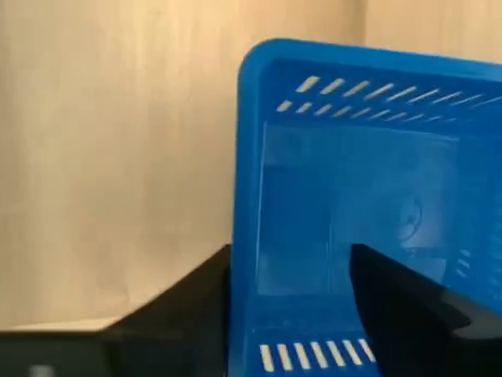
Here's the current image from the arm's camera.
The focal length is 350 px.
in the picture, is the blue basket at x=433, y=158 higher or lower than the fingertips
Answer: higher
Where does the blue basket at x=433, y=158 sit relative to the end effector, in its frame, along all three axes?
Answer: 5.6 centimeters to the right, 2.1 centimeters up, 4.0 centimeters forward
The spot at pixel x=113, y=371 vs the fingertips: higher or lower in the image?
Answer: lower
